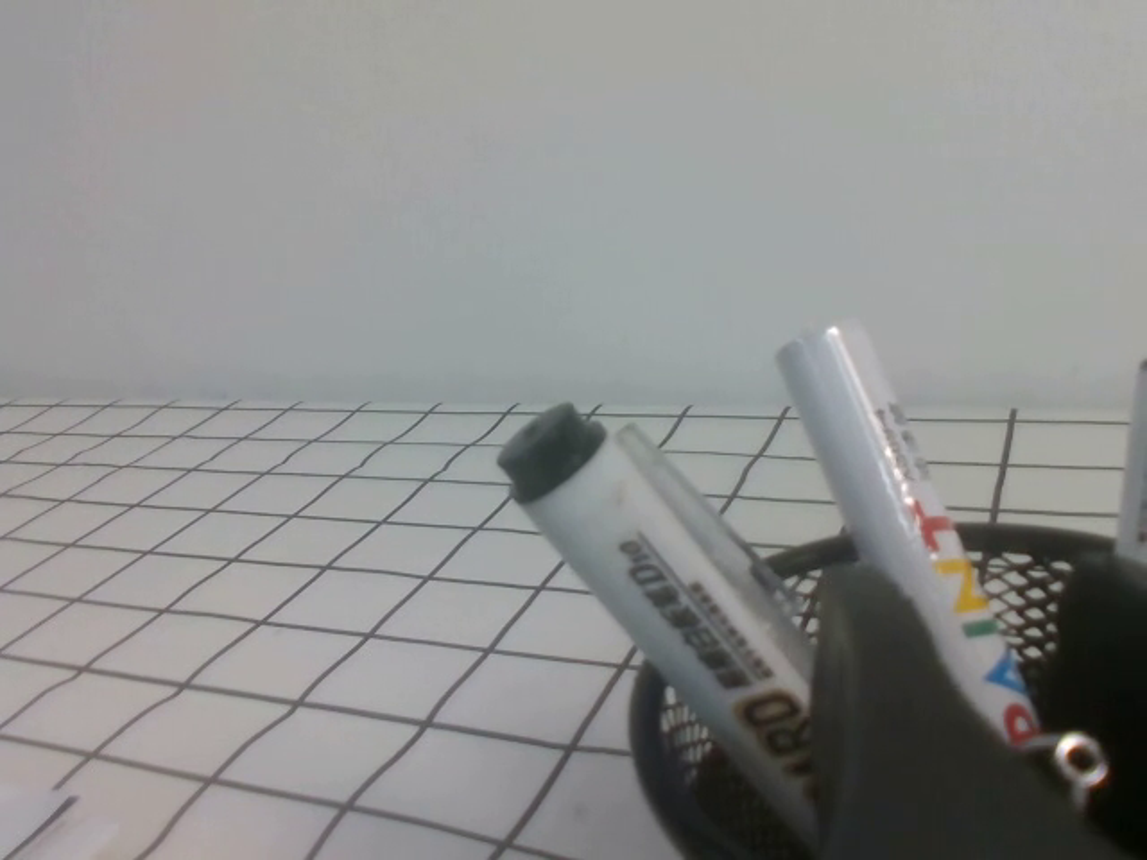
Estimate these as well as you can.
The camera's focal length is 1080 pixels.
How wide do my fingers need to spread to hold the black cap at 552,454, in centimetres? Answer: 1.3
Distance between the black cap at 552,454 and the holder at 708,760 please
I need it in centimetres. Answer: 5.4
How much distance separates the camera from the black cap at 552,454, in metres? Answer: 0.140
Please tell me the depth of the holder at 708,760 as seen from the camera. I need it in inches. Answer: 6.3
